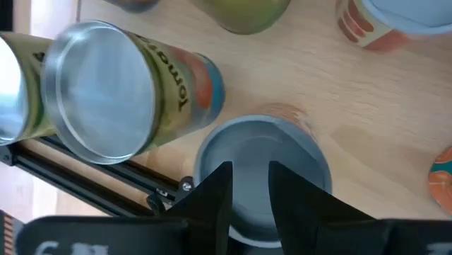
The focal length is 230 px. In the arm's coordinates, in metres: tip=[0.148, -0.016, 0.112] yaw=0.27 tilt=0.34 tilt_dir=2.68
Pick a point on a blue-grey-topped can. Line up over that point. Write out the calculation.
Blue-grey-topped can: at (267, 140)
Going straight down, the gripper lands at: (253, 162)
Offset right in the picture ~ 0.007 m
Offset up in the picture ~ 0.013 m
Picture right, in the arm's axes = (cos(yaw), sin(yaw)) = (cos(0.27), sin(0.27)) = (0.964, 0.267)
Picture up, in the arm's axes = (-sin(yaw), cos(yaw)) = (-0.267, 0.964)
Move = offset right * picture right + offset up * picture up = 0.007 * (0.964, 0.267) + 0.013 * (-0.267, 0.964) = (0.003, 0.014) m
New position = tip + move = (0.148, -0.016) + (0.003, 0.014) = (0.151, -0.002) m
Length of the move = sqrt(0.003**2 + 0.014**2) = 0.014 m
Lined up before moving (within 0.02 m)? 0.014 < 0.02, so yes
